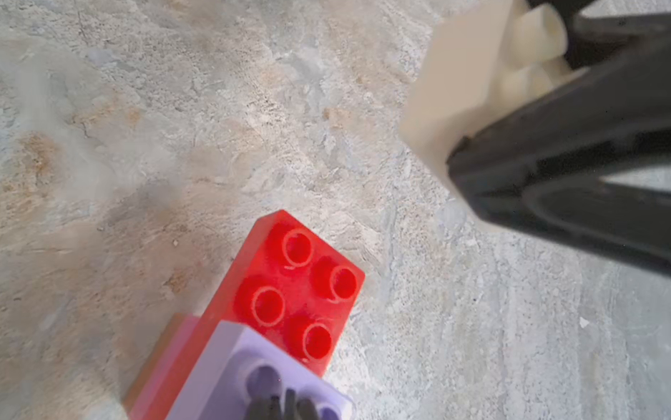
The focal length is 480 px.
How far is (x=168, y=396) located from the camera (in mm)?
122

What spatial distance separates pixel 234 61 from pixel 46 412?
0.125 metres

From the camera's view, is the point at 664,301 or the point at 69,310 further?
the point at 664,301

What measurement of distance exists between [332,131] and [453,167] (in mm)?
124

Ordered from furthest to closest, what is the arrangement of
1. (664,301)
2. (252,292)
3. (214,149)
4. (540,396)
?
(664,301) > (540,396) > (214,149) > (252,292)

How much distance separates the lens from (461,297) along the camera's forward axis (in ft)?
0.741

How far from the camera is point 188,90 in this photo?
171 millimetres

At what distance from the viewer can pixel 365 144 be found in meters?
0.210

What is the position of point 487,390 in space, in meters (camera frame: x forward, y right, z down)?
(0.226, 0.063, 0.071)

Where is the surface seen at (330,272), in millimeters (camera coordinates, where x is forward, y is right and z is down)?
(139, -2, 16)

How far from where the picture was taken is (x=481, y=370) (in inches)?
8.89

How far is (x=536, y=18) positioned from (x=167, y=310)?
0.134m

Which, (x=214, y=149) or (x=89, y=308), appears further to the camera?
(x=214, y=149)

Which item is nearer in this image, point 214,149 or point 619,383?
point 214,149

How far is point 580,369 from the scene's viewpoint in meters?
0.259

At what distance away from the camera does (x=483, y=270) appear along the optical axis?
0.235 metres

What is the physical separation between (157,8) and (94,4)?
0.022 metres

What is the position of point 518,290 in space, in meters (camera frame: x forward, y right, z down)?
(0.245, 0.085, 0.034)

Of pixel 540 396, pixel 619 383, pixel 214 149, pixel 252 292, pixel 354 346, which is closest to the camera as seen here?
pixel 252 292

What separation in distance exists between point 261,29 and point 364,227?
0.290 ft

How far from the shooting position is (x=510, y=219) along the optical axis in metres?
0.086

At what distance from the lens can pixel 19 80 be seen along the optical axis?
0.143m
